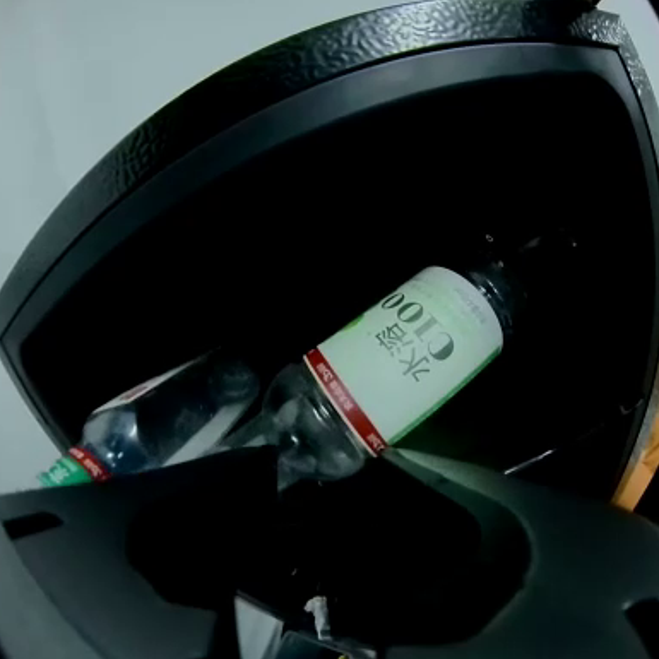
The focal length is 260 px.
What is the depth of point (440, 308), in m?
0.111
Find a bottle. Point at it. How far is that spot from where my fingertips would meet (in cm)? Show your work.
Where the fingertips would meet: at (314, 448), depth ≈ 10.7 cm
Bottle: at (358, 391), depth ≈ 10.7 cm
Ahead = object depth − fingertip depth = 10.7 − 10.7 = 0.0 cm
Right of the fingertips ≈ 1.9 cm
Down from the fingertips ≈ -2.6 cm
Distance = √(ahead² + right² + down²) = √(0.0² + 1.9² + (-2.6)²) = 3.2 cm
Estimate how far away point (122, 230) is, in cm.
7.0
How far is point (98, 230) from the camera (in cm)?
7.0
